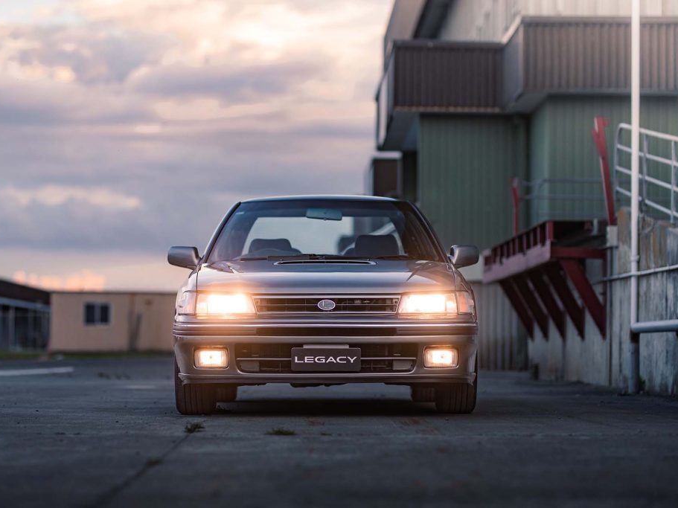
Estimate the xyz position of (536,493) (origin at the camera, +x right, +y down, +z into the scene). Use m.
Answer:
(0.72, 0.88, 4.75)

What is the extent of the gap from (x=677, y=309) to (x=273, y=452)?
7647 mm

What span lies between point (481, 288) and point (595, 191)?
3.85 meters

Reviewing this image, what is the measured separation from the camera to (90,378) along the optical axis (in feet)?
70.2

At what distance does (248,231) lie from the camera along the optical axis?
1017cm

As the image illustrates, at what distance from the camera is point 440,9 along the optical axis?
38.3 metres

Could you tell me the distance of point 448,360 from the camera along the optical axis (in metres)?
8.81

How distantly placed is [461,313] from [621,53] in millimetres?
18841

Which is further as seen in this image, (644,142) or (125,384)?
(125,384)

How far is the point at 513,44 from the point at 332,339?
772 inches

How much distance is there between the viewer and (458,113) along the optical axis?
2945 cm

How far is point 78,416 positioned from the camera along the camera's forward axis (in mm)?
9207

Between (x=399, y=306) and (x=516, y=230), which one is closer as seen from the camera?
(x=399, y=306)

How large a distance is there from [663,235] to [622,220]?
1.85m

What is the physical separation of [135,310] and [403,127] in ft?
85.6

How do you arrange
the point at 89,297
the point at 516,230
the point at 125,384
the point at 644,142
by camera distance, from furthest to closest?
the point at 89,297, the point at 516,230, the point at 125,384, the point at 644,142

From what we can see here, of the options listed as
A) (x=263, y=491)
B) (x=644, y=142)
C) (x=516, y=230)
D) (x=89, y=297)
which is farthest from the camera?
(x=89, y=297)

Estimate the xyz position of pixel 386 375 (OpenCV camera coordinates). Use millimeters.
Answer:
(318, 811, 8676)

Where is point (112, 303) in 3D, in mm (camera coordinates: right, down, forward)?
(-9666, 2130, 55307)

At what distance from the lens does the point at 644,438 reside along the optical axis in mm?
7073

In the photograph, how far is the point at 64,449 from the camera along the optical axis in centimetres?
644

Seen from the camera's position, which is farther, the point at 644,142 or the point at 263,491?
the point at 644,142

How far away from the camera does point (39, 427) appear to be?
798 centimetres
